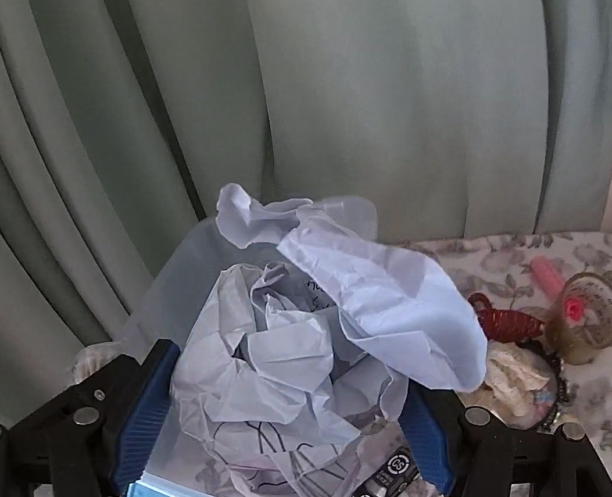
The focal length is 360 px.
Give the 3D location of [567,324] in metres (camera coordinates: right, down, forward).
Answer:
(0.269, 0.077, 0.287)

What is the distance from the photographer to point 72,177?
30.8 centimetres

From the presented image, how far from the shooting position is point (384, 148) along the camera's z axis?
41.9 centimetres

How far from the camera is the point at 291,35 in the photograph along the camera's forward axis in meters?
0.35

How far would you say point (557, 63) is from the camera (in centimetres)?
26.7

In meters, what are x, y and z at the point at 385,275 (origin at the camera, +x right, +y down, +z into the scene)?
(0.019, 0.006, 0.083)

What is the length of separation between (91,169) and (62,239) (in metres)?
0.08

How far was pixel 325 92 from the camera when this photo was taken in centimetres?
39.1

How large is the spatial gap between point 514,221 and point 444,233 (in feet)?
0.35

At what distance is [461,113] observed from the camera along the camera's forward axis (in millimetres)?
354

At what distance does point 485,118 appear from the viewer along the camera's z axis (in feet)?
1.11

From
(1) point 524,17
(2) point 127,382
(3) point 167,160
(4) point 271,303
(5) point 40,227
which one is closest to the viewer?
(2) point 127,382

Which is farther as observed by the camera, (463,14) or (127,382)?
(463,14)

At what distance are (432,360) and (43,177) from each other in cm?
37.7

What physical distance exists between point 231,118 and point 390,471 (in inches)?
18.36

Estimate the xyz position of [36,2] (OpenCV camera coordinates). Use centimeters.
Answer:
(-30.4, -28.9, 24.8)

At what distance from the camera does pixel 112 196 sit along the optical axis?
16.19 inches

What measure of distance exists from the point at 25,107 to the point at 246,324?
33.8 cm

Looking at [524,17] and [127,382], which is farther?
[524,17]

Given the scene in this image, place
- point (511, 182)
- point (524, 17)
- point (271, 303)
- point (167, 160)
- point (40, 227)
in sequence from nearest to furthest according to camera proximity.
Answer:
point (271, 303) → point (524, 17) → point (40, 227) → point (511, 182) → point (167, 160)

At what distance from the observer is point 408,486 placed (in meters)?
0.25

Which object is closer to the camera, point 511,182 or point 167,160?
point 511,182

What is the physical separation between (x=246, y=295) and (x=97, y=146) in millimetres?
388
